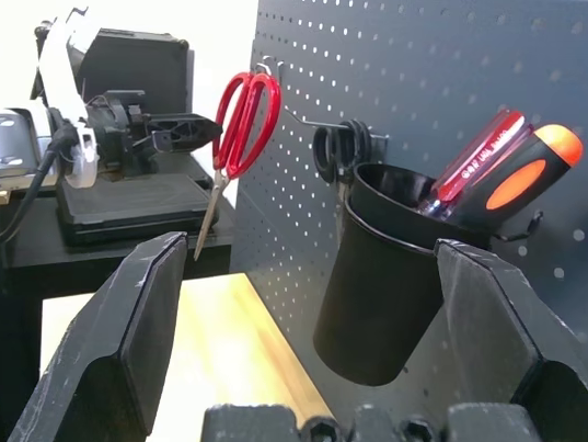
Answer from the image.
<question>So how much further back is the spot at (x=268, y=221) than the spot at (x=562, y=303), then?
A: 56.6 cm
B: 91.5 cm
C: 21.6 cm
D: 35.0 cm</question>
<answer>D</answer>
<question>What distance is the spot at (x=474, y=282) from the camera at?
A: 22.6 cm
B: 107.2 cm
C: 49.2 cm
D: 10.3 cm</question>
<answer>D</answer>
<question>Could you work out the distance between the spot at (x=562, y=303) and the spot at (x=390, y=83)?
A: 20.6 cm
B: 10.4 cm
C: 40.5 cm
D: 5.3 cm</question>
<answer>A</answer>
